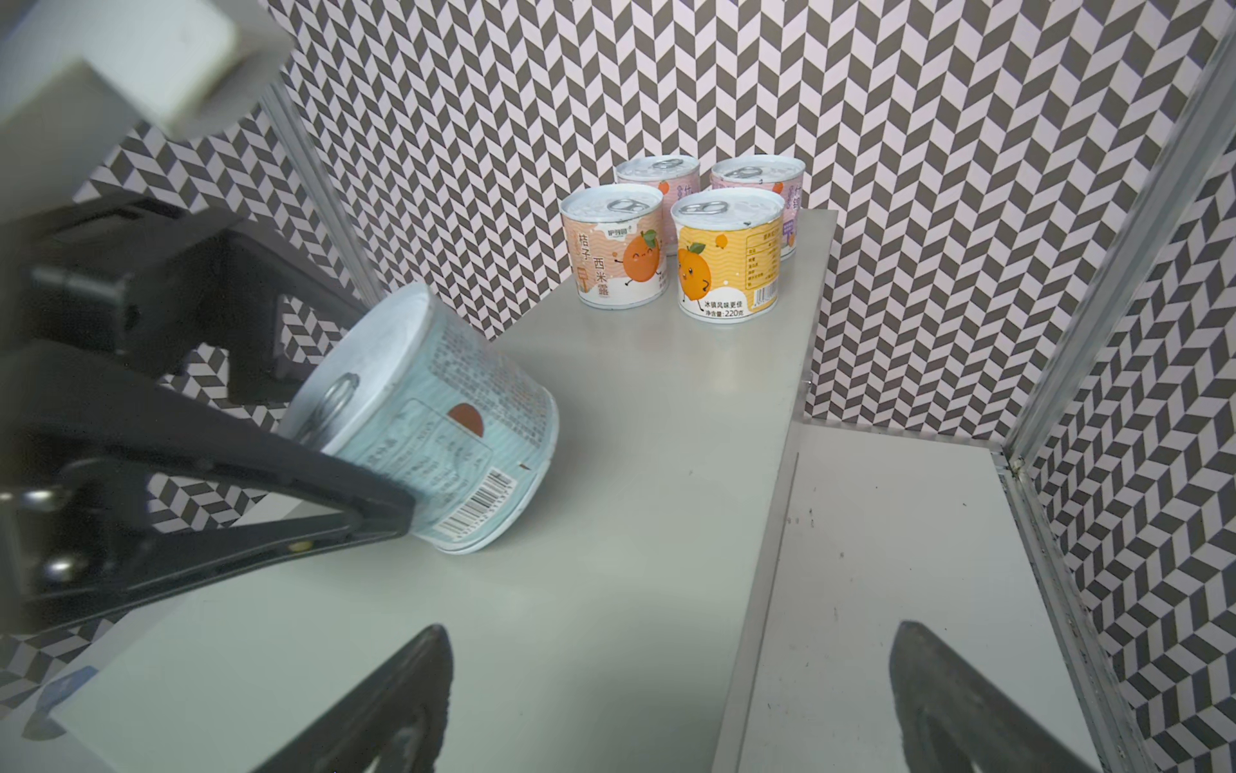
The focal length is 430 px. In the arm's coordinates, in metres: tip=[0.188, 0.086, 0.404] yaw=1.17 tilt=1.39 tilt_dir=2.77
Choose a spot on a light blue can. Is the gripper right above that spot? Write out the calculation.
Light blue can: pixel (414, 404)
Where the gripper would land: (679, 741)
Error right in the image: about -0.068 m
Error up in the image: about 0.056 m
Image right, in the arm's axes = (cos(yaw), sin(yaw)) = (cos(1.17), sin(1.17)) = (0.390, 0.921)
Image up, in the arm's axes = (-sin(yaw), cos(yaw)) = (-0.921, 0.390)
Move = error right * image right + error up * image up = -0.068 * (0.390, 0.921) + 0.056 * (-0.921, 0.390) = (-0.078, -0.041) m
Target = tip + move = (0.188, 0.086) + (-0.078, -0.041) = (0.110, 0.045) m
Length of the move = sqrt((-0.078)^2 + (-0.041)^2) = 0.088 m
Lined up (within 0.02 m)? 0.088 >= 0.02, so no
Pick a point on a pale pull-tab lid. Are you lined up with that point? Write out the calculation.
Pale pull-tab lid: pixel (337, 398)
Where the gripper would land: (679, 741)
Error right in the image: about -0.098 m
Error up in the image: about 0.064 m
Image right, in the arm's axes = (cos(yaw), sin(yaw)) = (cos(1.17), sin(1.17)) = (0.390, 0.921)
Image up, in the arm's axes = (-sin(yaw), cos(yaw)) = (-0.921, 0.390)
Move = error right * image right + error up * image up = -0.098 * (0.390, 0.921) + 0.064 * (-0.921, 0.390) = (-0.097, -0.065) m
Target = tip + move = (0.188, 0.086) + (-0.097, -0.065) = (0.091, 0.021) m
Length of the move = sqrt((-0.097)^2 + (-0.065)^2) = 0.117 m
Lined up (within 0.02 m)? 0.117 >= 0.02, so no
